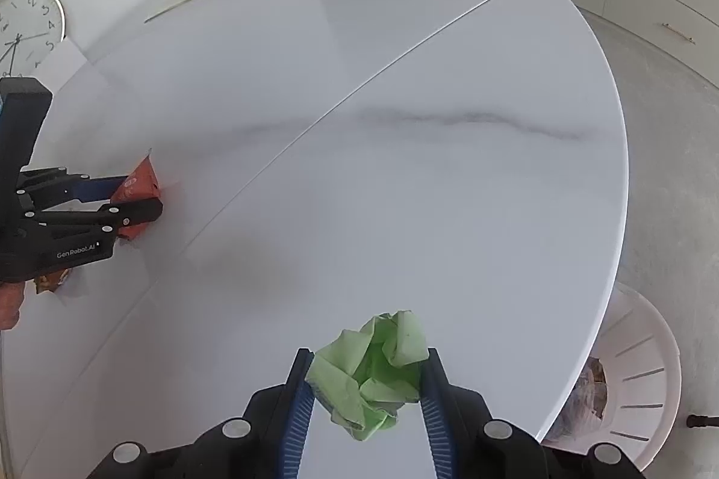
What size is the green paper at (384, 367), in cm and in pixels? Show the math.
Real size ≈ 3.7 cm
Endpoints: (323, 404), (426, 343)
Size in the image = √((426 − 323)² + (404 − 343)²) = 120 px
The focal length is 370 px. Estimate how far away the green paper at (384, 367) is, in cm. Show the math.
Depth = focal length × real size ÷ size in the image = 370 × 3.7 ÷ 120 = 11.4 cm
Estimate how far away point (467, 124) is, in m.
0.229
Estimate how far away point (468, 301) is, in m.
0.186
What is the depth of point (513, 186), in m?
0.204
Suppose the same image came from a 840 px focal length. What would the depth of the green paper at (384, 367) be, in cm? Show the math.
Depth = focal length × real size ÷ size in the image = 840 × 3.7 ÷ 120 = 25.9 cm
